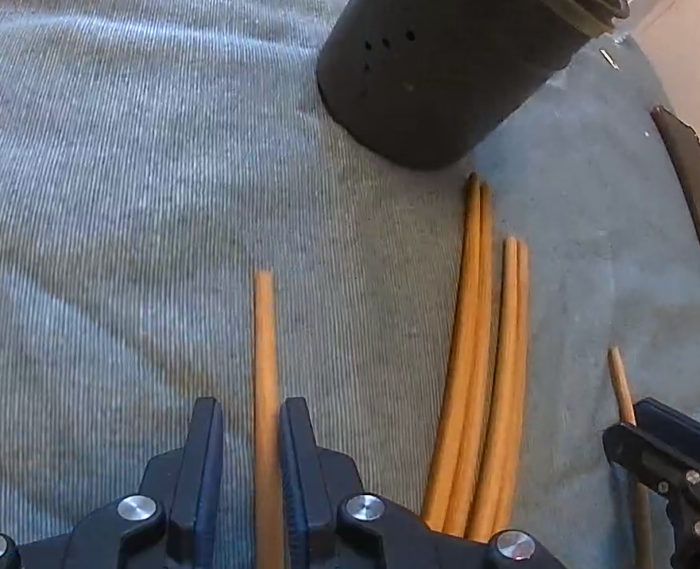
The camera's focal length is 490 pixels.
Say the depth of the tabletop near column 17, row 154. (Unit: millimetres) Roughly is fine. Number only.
122
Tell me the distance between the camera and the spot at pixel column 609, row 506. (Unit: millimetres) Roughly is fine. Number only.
178
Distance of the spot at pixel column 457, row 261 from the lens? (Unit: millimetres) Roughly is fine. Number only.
181
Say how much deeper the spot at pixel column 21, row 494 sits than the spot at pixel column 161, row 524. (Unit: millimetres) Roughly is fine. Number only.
25
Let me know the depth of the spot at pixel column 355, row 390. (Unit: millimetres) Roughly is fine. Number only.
145
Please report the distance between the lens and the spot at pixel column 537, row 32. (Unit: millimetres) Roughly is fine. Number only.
121
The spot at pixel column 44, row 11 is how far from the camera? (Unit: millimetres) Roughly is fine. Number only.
142
